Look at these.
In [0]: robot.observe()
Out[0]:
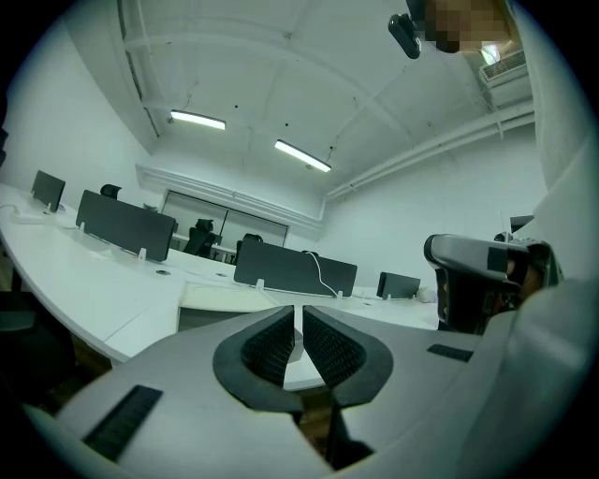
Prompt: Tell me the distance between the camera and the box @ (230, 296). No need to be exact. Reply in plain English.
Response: Maybe 0.3 m.

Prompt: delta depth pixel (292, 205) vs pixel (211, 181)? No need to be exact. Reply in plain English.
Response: My estimate is 0.9 m.

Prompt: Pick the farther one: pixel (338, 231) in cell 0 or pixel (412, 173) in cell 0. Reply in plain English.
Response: Pixel (338, 231) in cell 0 sits farther back.

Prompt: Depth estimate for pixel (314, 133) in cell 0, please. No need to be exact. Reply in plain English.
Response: Approximately 2.6 m.

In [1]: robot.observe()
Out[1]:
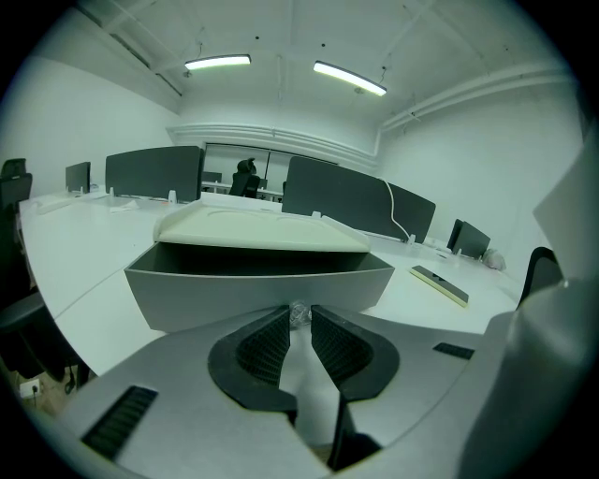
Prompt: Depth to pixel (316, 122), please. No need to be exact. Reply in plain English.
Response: Estimated at 2.7 m.

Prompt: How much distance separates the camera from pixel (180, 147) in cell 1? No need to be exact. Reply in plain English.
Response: I'd estimate 0.4 m.

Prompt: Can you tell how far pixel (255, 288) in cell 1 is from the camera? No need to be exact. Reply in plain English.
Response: Roughly 0.1 m.

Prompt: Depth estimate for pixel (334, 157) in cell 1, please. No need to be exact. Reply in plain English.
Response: It's about 3.2 m away.

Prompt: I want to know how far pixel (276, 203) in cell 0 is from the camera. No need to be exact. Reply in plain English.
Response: Pixel (276, 203) in cell 0 sits about 3.7 m away.

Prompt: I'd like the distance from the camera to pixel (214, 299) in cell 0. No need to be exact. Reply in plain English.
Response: I'd say 0.3 m.

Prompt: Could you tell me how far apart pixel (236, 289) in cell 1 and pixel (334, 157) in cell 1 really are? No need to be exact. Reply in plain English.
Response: Around 3.8 m.

